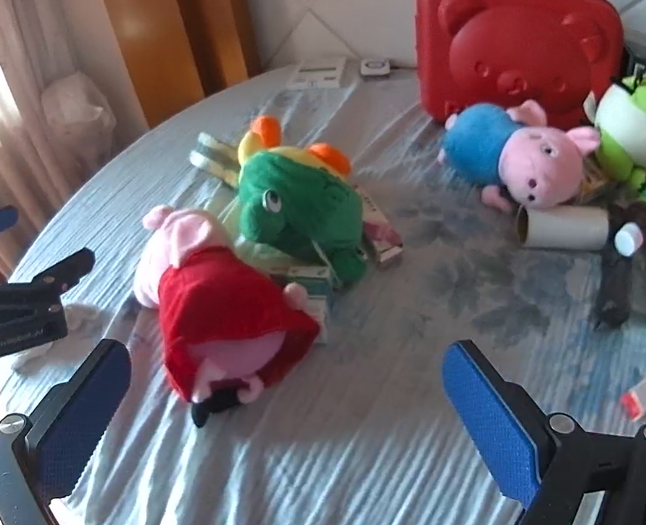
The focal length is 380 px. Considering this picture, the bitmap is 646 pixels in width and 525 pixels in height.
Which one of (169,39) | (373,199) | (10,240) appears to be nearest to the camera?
(373,199)

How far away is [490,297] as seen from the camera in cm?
33.3

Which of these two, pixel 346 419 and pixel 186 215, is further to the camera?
pixel 186 215

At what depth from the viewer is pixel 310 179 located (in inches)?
11.89

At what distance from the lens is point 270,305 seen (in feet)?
0.87

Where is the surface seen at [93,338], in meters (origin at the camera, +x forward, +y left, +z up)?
(0.341, 0.237, -0.085)

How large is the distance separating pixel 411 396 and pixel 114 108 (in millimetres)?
1504

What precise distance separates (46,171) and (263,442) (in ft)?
4.64

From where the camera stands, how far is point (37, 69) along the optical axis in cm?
102.0

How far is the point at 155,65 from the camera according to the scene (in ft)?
2.72

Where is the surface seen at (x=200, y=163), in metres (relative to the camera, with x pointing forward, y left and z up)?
(0.460, 0.156, 0.126)

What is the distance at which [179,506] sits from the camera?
23.1 cm

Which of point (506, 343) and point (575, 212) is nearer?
point (506, 343)

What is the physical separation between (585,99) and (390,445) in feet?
1.49

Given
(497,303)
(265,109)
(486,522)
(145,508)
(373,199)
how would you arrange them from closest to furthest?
1. (486,522)
2. (145,508)
3. (497,303)
4. (373,199)
5. (265,109)

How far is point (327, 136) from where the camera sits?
1.734 feet

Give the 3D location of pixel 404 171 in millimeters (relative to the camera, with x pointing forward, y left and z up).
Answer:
(468, -105, 114)

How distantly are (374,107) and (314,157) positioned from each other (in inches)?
13.20

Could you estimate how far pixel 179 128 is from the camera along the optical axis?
0.64 m

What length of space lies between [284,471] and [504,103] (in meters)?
0.48

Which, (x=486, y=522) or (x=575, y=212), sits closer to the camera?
(x=486, y=522)

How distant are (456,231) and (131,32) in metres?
0.93

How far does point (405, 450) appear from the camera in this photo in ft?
0.83
